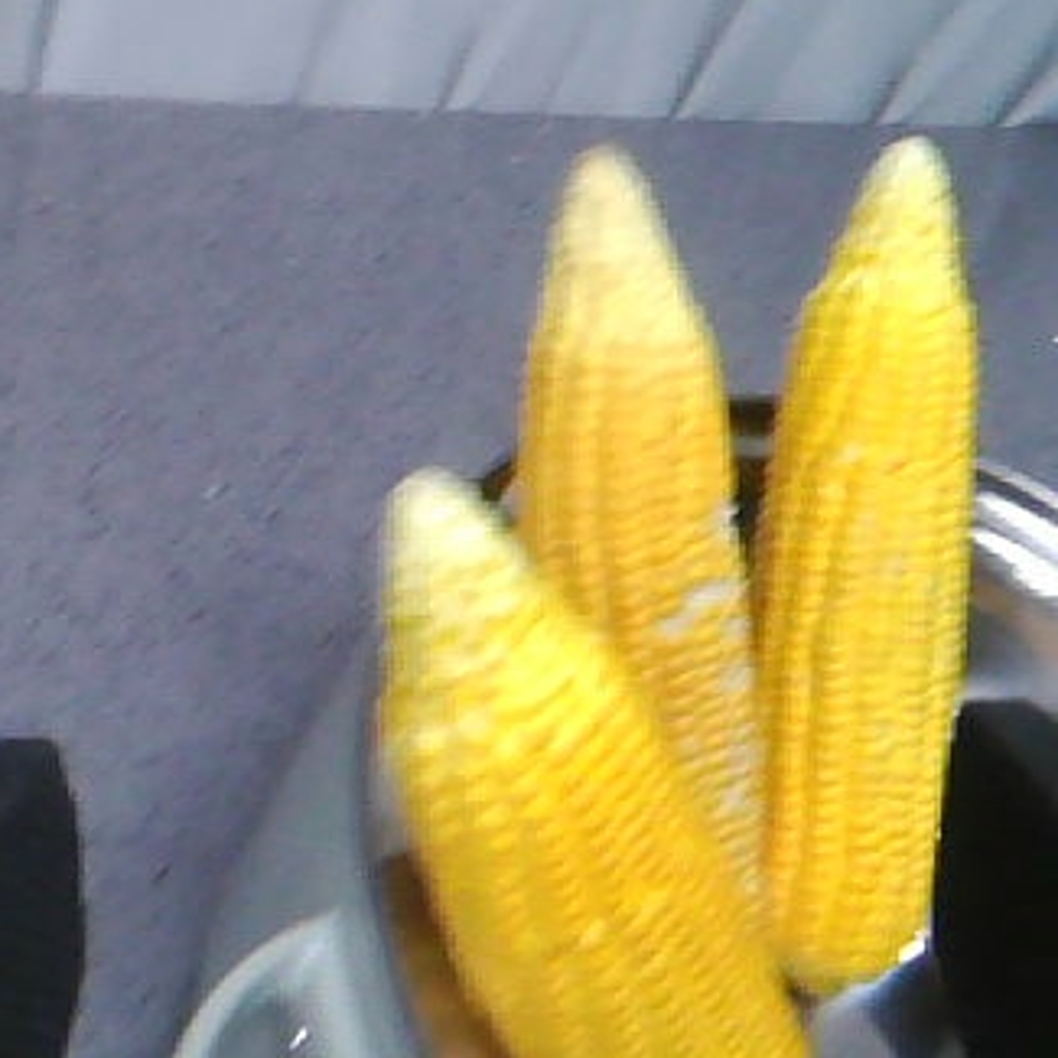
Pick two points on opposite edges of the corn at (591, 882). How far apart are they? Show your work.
True size ≈ 4.6 cm
Edge pixels: (449, 951), (708, 827)
Apparent size = sqrt((708 - 449)^2 + (951 - 827)^2) = 287 px
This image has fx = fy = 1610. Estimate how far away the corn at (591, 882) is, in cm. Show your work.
Depth = focal length * true size / apparent size = 1610 * 4.6 / 287 = 25.8 cm
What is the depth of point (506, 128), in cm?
72.0
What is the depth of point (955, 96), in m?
0.86
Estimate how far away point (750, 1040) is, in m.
0.27
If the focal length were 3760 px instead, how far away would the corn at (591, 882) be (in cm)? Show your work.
Depth = focal length * true size / apparent size = 3760 * 4.6 / 287 = 60.3 cm
